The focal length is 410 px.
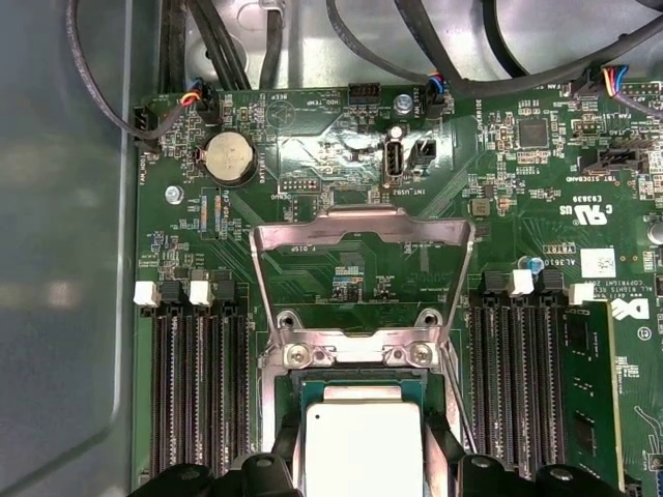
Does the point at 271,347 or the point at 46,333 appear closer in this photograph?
the point at 46,333

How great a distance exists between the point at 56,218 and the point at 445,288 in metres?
0.138

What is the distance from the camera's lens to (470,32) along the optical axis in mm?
183

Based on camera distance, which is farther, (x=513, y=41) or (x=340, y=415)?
(x=513, y=41)

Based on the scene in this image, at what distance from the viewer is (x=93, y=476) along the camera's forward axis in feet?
0.463

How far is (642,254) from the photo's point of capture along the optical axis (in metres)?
0.159

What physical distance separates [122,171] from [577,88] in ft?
0.605

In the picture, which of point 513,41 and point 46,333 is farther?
point 513,41

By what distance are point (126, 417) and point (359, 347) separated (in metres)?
0.095

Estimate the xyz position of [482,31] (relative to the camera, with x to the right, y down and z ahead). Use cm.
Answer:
(6.8, -10.0, 18.2)

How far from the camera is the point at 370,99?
0.165 m

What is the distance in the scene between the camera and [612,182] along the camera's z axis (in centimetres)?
16.2

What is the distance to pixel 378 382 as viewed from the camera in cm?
15.1

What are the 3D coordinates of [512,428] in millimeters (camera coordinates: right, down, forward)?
(69, 65, 153)

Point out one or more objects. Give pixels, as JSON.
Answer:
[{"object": "cpu cover", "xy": [363, 233]}]

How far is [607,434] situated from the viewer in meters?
0.127

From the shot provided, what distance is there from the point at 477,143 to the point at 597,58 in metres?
0.053

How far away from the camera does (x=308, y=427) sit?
14.6 cm
